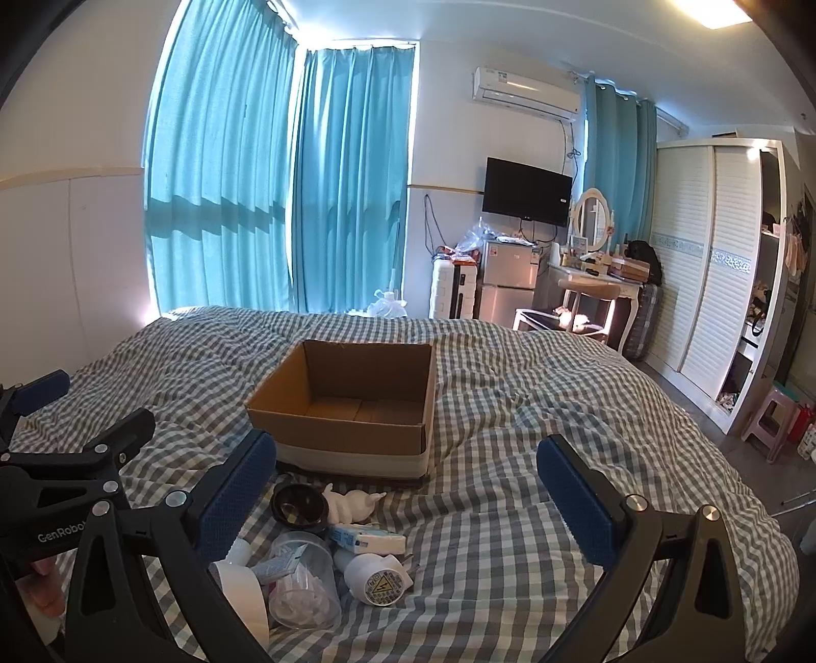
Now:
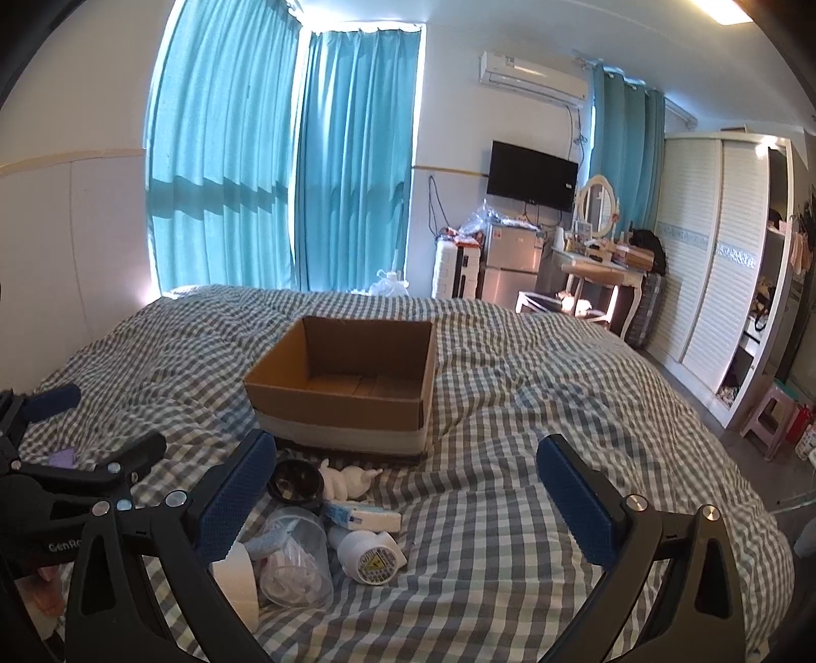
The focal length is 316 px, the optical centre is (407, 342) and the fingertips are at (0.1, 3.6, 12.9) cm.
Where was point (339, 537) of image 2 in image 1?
[345, 560]
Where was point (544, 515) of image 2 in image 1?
[547, 534]
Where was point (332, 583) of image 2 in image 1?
[340, 605]
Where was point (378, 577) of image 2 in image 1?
[386, 599]
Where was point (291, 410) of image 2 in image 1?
[294, 435]
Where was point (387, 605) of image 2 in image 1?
[396, 626]
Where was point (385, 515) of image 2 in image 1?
[390, 538]
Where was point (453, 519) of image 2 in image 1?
[457, 541]
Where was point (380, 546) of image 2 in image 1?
[386, 569]
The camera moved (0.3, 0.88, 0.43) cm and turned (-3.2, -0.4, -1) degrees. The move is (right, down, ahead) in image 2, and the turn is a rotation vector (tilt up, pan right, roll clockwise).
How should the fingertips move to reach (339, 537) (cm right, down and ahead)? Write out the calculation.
Match in image 1: (345, 560)
Lens distortion: too large to triangulate
Depth ≈ 24.9 cm
Right of the camera ≈ -6.4 cm
Down from the camera ≈ 18.1 cm
Offset = (right, down, depth) − fingertips = (-6.4, 18.1, 24.9) − (0.1, 3.6, 12.9) = (-6.5, 14.5, 12.0) cm
Is that point where the fingertips would close? no
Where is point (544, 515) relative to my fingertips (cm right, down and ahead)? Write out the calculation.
Match in image 1: (547, 534)
Lens distortion: too large to triangulate
Depth ≈ 21.0 cm
Right of the camera ≈ 11.1 cm
Down from the camera ≈ 14.0 cm
Offset = (right, down, depth) − fingertips = (11.1, 14.0, 21.0) − (0.1, 3.6, 12.9) = (11.0, 10.4, 8.1) cm
Is that point where the fingertips would close? no
